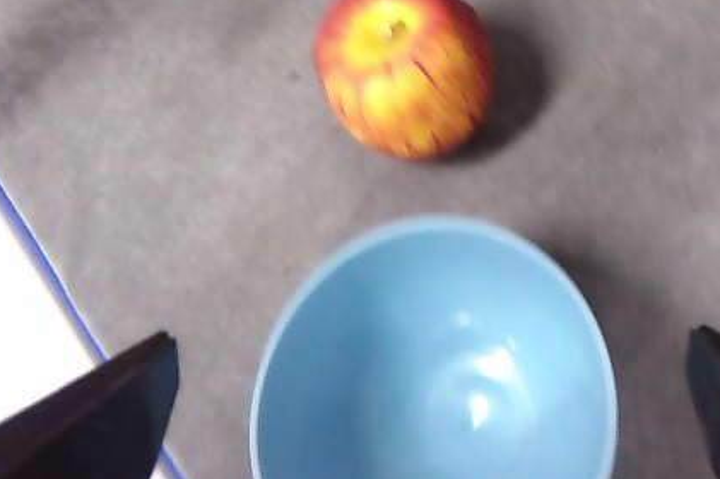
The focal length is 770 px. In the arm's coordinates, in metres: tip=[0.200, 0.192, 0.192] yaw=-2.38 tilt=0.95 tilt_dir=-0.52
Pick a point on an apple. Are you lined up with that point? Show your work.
Apple: at (402, 52)
Where the gripper would land, going straight down: (592, 474)
Gap right in the picture: about -0.052 m
Gap up in the picture: about 0.149 m
Picture right, in the arm's axes = (cos(yaw), sin(yaw)) = (cos(-2.38), sin(-2.38)) = (-0.724, -0.690)
Picture up, in the arm's axes = (-sin(yaw), cos(yaw)) = (0.690, -0.724)
Move = gap right * picture right + gap up * picture up = -0.052 * (-0.724, -0.690) + 0.149 * (0.690, -0.724) = (0.140, -0.072) m
Target = tip + move = (0.200, 0.192) + (0.140, -0.072) = (0.340, 0.120) m
Length of the move = sqrt(0.140^2 + (-0.072)^2) = 0.157 m
Lined up (within 0.02 m)? 0.157 >= 0.02, so no
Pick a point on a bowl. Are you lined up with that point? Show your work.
Bowl: at (431, 437)
Where the gripper would land, going straight down: (592, 474)
Gap right in the picture: about -0.066 m
Gap up in the picture: about 0.021 m
Picture right, in the arm's axes = (cos(yaw), sin(yaw)) = (cos(-2.38), sin(-2.38)) = (-0.724, -0.690)
Picture up, in the arm's axes = (-sin(yaw), cos(yaw)) = (0.690, -0.724)
Move = gap right * picture right + gap up * picture up = -0.066 * (-0.724, -0.690) + 0.021 * (0.690, -0.724) = (0.062, 0.030) m
Target = tip + move = (0.200, 0.192) + (0.062, 0.030) = (0.262, 0.222) m
Length of the move = sqrt(0.062^2 + 0.030^2) = 0.069 m
Lined up (within 0.02 m)? 0.069 >= 0.02, so no
